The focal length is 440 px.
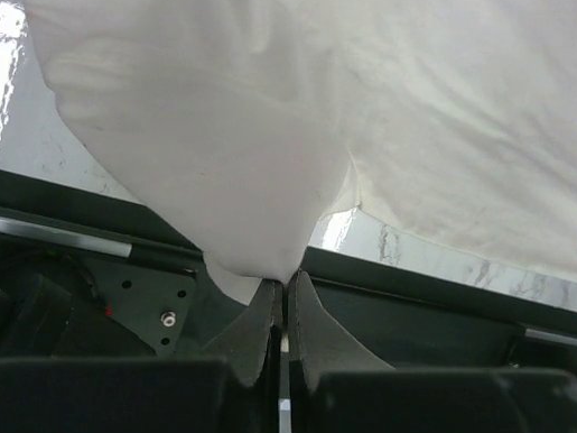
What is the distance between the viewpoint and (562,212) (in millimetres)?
501

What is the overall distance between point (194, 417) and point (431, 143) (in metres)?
0.389

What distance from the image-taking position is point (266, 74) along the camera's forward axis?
298 millimetres

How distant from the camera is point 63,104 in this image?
0.866ft

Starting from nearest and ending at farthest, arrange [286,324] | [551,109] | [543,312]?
[286,324] → [551,109] → [543,312]

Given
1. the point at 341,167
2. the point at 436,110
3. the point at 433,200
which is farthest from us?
the point at 433,200

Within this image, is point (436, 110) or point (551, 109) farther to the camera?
point (551, 109)

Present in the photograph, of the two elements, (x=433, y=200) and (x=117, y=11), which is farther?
(x=433, y=200)

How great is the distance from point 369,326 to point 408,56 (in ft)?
0.811

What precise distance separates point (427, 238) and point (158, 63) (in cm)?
28.8

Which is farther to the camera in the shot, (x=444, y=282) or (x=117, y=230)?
(x=444, y=282)

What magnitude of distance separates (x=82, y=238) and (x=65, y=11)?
0.451ft

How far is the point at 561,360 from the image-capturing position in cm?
55.3

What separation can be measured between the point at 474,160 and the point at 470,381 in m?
0.424

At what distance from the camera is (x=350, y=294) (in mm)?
404

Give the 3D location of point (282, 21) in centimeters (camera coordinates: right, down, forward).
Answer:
(-0.4, -13.0, 29.5)

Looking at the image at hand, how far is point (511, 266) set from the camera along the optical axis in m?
0.492

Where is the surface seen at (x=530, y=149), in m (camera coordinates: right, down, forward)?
(0.247, -0.068, 0.446)

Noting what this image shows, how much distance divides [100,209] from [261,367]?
0.837 feet

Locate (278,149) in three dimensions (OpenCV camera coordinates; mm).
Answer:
(-7, -45, 302)

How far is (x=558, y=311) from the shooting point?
567 millimetres

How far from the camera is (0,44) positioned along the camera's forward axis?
0.802ft

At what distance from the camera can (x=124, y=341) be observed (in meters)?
0.201
